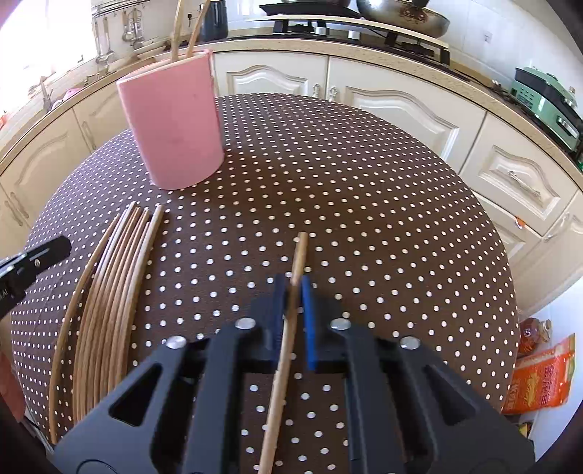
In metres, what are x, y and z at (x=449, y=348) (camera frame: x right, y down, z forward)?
(0.099, 0.078, 0.101)

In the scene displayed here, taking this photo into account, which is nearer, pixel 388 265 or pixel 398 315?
pixel 398 315

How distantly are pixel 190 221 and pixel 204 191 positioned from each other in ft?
0.113

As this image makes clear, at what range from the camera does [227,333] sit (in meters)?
0.070

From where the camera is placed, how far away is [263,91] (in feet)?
1.992

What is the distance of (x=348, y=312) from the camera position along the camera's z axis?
12.1 centimetres

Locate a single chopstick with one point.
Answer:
[288,328]

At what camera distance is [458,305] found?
0.388ft

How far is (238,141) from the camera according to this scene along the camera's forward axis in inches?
9.35

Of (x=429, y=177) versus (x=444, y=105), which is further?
(x=444, y=105)

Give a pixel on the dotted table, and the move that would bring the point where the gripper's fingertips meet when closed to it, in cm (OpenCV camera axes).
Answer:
(364, 182), offset (6.4, -7.4, 6.6)

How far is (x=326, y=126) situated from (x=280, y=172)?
11.3cm

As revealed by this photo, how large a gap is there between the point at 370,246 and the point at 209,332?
0.120 meters

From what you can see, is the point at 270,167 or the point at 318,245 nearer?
the point at 318,245

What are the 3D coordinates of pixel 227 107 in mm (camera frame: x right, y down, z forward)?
(-103, -183, 308)

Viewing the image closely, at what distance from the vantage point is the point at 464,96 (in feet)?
1.074

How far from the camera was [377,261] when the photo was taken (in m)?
0.144

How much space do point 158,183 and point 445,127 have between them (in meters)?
0.578

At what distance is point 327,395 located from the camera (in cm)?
9.1

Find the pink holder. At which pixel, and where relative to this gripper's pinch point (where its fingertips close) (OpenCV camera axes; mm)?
(175, 120), offset (-91, -115, 12)
